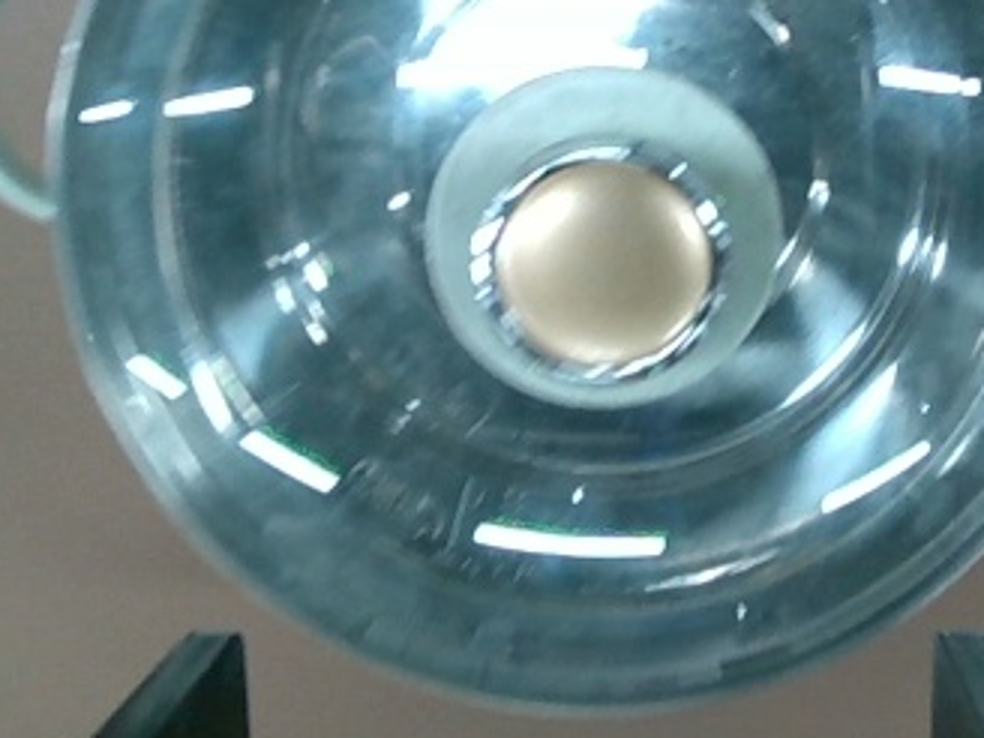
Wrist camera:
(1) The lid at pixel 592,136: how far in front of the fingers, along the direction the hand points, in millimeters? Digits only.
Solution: 58
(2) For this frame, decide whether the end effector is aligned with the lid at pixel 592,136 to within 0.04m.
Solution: no
